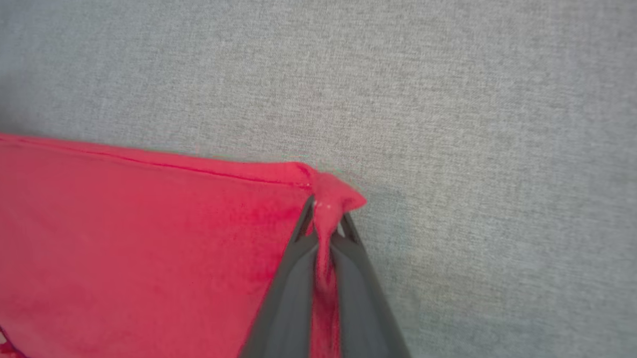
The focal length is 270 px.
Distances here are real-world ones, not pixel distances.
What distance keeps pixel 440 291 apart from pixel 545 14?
14.7 centimetres

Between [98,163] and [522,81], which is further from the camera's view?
[98,163]

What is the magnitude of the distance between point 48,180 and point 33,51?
0.121 m

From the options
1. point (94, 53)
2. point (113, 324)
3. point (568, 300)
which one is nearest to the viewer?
point (568, 300)

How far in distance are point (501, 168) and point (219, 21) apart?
18.1cm

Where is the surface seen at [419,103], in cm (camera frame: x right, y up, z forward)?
(5.1, 3.8, 13.3)

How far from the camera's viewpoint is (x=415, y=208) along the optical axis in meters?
0.129

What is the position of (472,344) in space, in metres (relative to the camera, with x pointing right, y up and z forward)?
(0.072, -0.077, 0.121)

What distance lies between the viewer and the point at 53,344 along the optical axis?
0.538 feet

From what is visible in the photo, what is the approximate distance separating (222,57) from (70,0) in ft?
0.541

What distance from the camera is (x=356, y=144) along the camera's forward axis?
0.449 feet

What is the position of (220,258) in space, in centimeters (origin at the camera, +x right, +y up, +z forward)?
(-5.4, -4.4, 14.4)

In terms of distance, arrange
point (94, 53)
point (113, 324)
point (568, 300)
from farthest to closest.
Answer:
point (94, 53), point (113, 324), point (568, 300)

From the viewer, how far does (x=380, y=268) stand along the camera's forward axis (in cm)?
13.0

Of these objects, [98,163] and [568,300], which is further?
[98,163]

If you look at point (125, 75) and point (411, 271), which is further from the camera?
point (125, 75)

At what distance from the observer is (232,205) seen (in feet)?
0.473

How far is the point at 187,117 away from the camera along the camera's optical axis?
0.159 meters

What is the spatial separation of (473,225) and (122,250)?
0.648 feet

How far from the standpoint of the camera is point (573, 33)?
0.401ft

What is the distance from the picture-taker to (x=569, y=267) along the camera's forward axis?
0.375ft

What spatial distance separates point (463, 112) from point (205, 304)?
0.169 meters

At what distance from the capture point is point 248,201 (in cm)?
14.2
